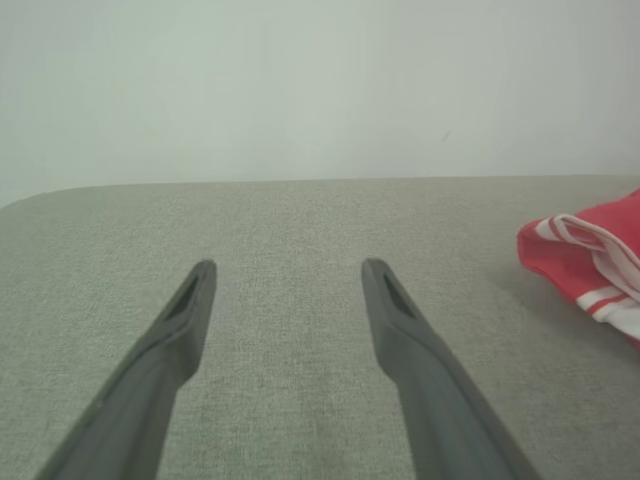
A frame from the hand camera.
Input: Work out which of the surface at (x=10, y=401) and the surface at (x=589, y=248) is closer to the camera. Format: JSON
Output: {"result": "surface at (x=10, y=401)"}
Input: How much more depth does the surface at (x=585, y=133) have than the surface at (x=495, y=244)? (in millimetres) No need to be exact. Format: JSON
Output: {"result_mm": 326}
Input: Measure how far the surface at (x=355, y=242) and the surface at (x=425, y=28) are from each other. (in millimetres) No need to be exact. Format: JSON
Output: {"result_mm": 394}
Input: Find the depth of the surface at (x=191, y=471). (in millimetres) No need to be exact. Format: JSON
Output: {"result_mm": 151}
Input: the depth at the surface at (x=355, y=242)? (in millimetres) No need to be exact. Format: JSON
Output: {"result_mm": 294}
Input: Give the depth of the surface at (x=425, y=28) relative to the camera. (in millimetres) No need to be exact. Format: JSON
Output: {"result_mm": 528}
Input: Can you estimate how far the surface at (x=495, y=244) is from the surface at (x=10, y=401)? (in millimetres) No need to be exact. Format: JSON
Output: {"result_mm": 342}
